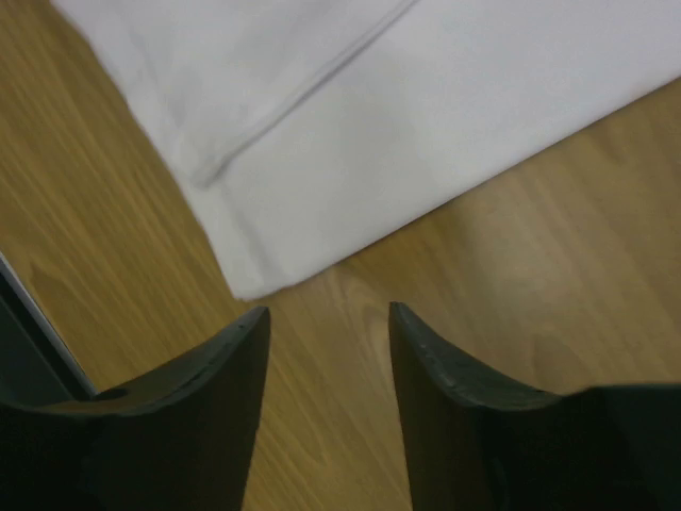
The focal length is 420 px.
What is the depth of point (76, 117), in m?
0.233
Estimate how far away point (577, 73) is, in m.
0.181
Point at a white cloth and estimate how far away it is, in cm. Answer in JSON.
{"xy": [469, 85], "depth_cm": 19.0}
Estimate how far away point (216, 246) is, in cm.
23.2
